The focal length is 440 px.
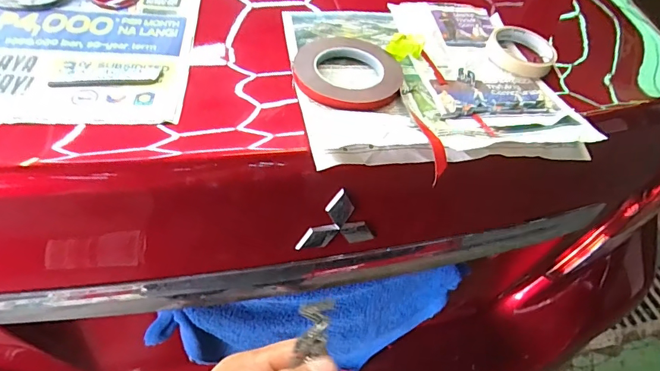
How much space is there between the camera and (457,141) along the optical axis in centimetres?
44.9

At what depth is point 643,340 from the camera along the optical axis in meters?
1.644

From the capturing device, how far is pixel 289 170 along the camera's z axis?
17.18 inches

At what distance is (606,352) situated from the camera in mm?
1603

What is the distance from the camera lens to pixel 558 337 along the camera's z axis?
0.845m

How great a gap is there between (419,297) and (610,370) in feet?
4.290

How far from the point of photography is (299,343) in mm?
232

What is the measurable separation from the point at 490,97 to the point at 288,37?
262mm

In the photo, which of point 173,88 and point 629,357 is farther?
point 629,357

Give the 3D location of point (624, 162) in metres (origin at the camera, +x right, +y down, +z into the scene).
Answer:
(0.510, -0.040, 0.758)

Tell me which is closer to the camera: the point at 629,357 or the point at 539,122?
the point at 539,122

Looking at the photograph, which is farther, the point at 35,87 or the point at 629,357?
the point at 629,357

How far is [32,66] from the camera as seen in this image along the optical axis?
18.65 inches

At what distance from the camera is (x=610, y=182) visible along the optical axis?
767 mm

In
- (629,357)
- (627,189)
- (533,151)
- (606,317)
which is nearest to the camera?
(533,151)

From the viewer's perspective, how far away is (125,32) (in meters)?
0.523

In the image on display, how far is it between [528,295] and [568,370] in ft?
3.102

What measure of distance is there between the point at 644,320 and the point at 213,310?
188.0 centimetres

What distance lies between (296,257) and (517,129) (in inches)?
11.20

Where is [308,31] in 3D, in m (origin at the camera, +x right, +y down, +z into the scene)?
(-0.028, -0.201, 0.572)

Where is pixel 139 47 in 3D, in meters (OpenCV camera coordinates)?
(-0.222, -0.161, 0.509)

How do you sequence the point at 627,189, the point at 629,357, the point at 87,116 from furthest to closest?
the point at 629,357 > the point at 627,189 > the point at 87,116
